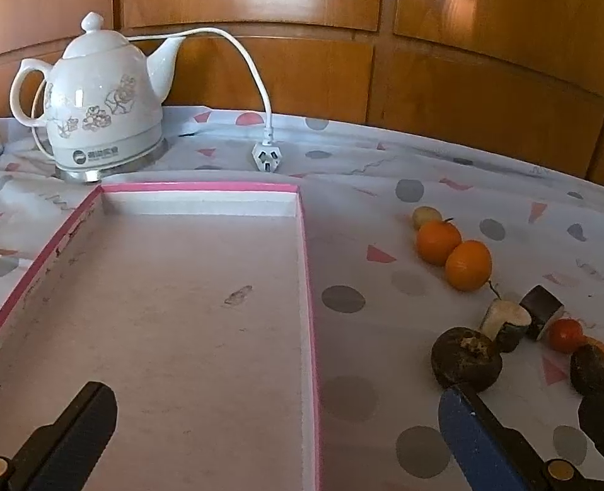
Compute the depth of the spot at (x=266, y=490) in camera coordinates. -> Approx. 14.8 cm
Need to know if the spot at (x=163, y=271) is further from the camera than the spot at (x=214, y=421). (yes/no) -> Yes
From the camera, how far is the spot at (x=432, y=174)? -> Approx. 45.8 cm
